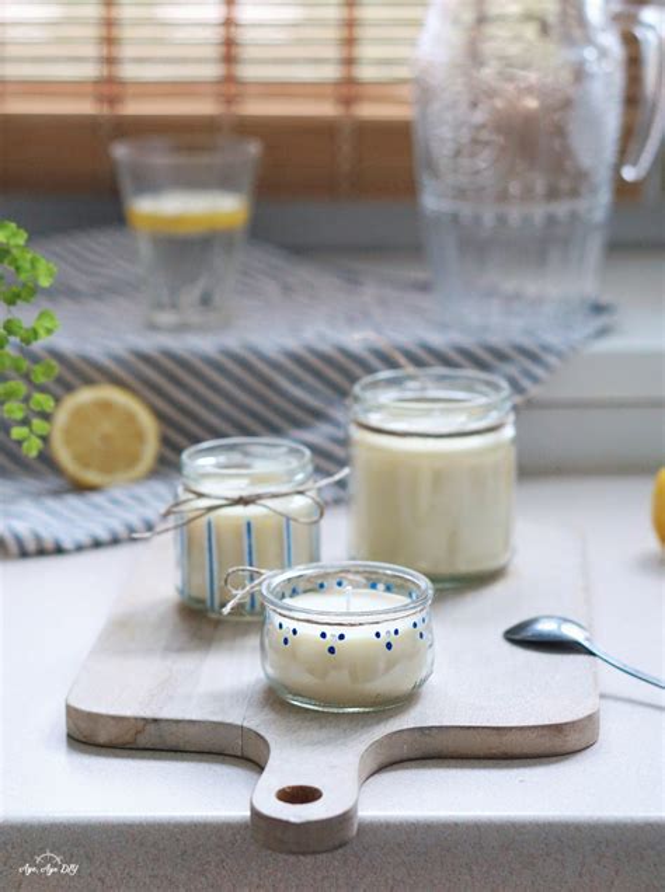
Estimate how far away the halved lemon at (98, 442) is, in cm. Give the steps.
Edges: (49, 436), (160, 436)
Physical span ≈ 8.7 cm
Span in the image = 160 - 49 = 111 px
Focal length ≈ 1620 px
Distance = focal length * physical span / span in the image = 1620 * 8.7 / 111 = 127.0 cm
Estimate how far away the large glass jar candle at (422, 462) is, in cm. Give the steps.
Edges: (434, 368), (434, 581)
Physical span ≈ 13.5 cm
Span in the image = 581 - 368 = 213 px
Distance = focal length * physical span / span in the image = 1620 * 13.5 / 213 = 102.7 cm
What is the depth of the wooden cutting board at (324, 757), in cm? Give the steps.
Edges: (66, 697), (598, 684)
Physical span ≈ 27.9 cm
Span in the image = sqrt((598 - 66)^2 + (697 - 684)^2) = 532 px
Distance = focal length * physical span / span in the image = 1620 * 27.9 / 532 = 85.0 cm
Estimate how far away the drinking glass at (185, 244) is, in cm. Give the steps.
Edges: (183, 138), (183, 329)
Physical span ≈ 16.5 cm
Span in the image = 329 - 138 = 191 px
Distance = focal length * physical span / span in the image = 1620 * 16.5 / 191 = 139.9 cm
